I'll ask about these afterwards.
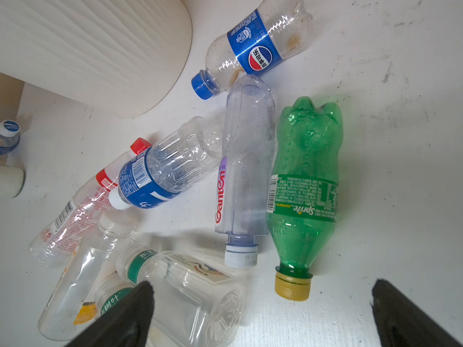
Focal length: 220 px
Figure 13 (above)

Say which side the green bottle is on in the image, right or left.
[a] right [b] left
a
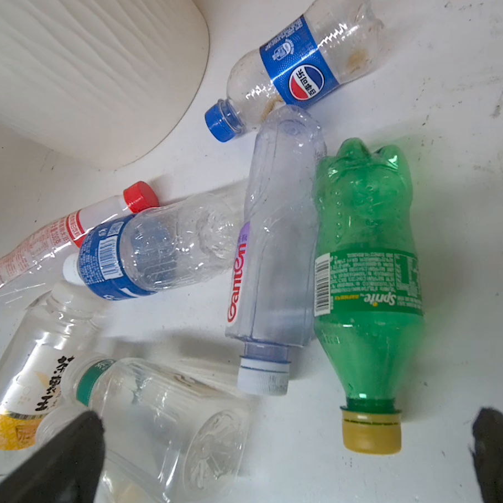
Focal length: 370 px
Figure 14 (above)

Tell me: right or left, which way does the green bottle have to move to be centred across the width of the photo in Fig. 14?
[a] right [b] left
b
